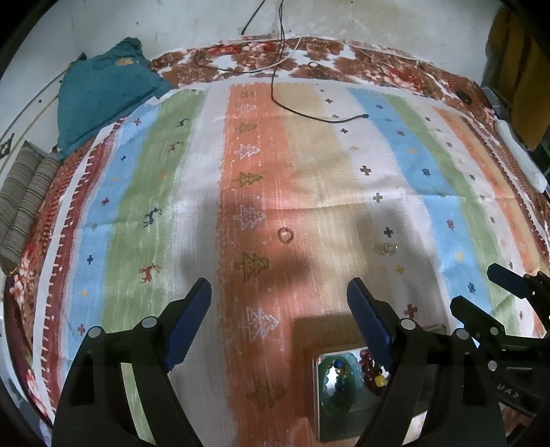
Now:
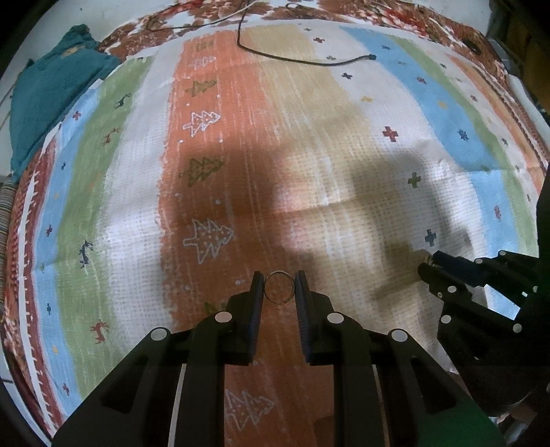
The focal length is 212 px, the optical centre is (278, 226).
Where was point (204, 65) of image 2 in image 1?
[248, 111]
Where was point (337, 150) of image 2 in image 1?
[329, 178]
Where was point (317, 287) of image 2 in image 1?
[311, 249]
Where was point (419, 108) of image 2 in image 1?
[392, 153]
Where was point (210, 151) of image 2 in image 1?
[253, 170]
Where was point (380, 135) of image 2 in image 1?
[358, 170]
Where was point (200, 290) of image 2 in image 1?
[241, 243]
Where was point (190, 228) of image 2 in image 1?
[238, 210]
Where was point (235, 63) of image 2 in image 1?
[270, 114]
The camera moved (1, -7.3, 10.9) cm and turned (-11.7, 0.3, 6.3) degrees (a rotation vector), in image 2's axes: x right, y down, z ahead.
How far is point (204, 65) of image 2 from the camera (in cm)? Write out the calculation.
In image 1: (248, 111)
Lens distortion: too large to triangulate
Estimated depth ≈ 22.4 cm
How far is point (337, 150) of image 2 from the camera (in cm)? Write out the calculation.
In image 1: (329, 178)
Lens distortion: too large to triangulate
Estimated depth ≈ 17.7 cm
